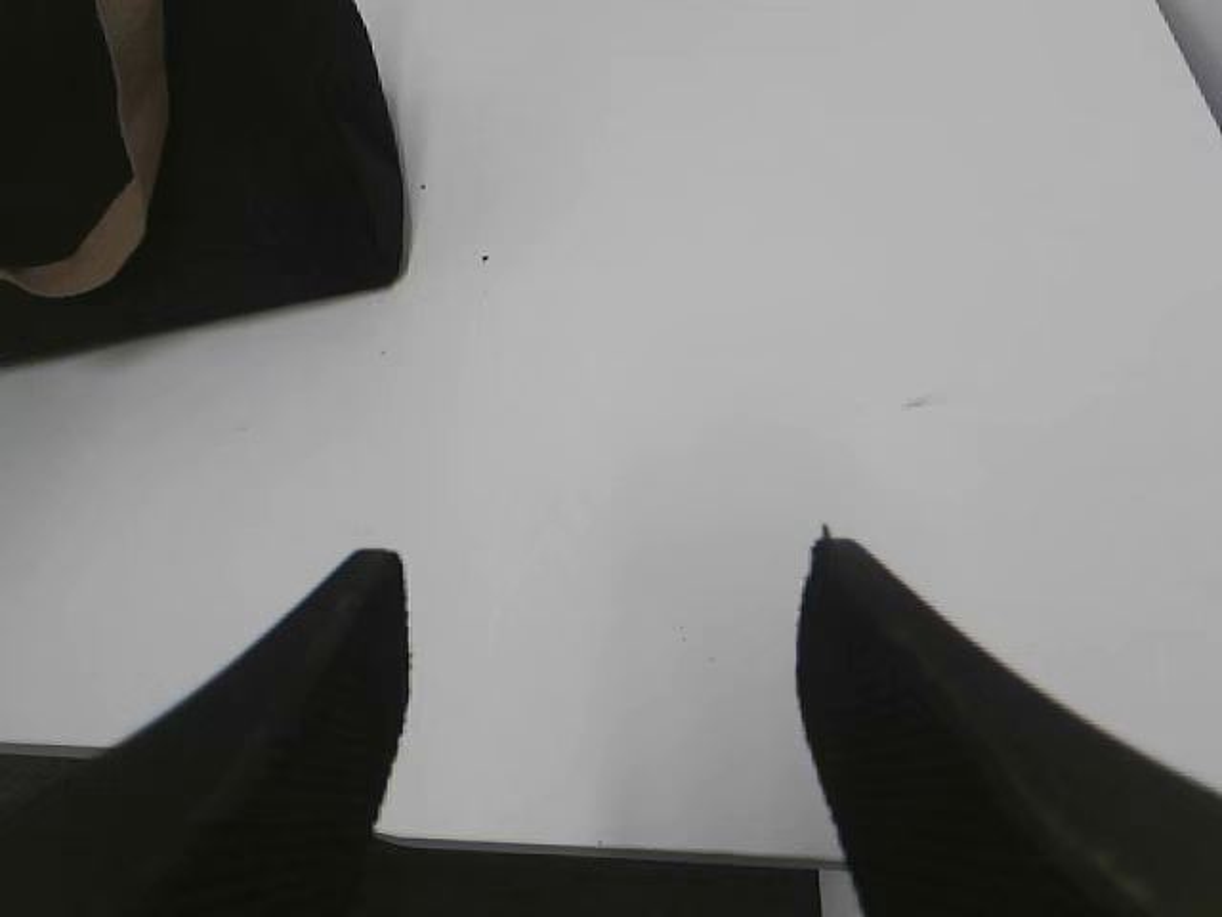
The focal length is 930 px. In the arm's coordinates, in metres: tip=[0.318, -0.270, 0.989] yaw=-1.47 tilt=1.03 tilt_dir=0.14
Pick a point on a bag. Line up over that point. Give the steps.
Bag: at (212, 151)
Going straight down, the gripper lands at: (645, 905)
Offset right in the picture ≈ -0.171 m
Offset up in the picture ≈ 0.280 m
Picture right, in the arm's axes = (cos(yaw), sin(yaw)) = (cos(-1.47), sin(-1.47)) = (0.101, -0.995)
Picture up, in the arm's axes = (-sin(yaw), cos(yaw)) = (0.995, 0.101)
Move = offset right · picture right + offset up · picture up = -0.171 · (0.101, -0.995) + 0.280 · (0.995, 0.101) = (0.261, 0.198) m
Goal = tip + move = (0.318, -0.270) + (0.261, 0.198) = (0.579, -0.072) m
Length of the move = √(0.261² + 0.198²) = 0.328 m
Already lined up (within 0.02 m)? 0.328 ≥ 0.02, so no
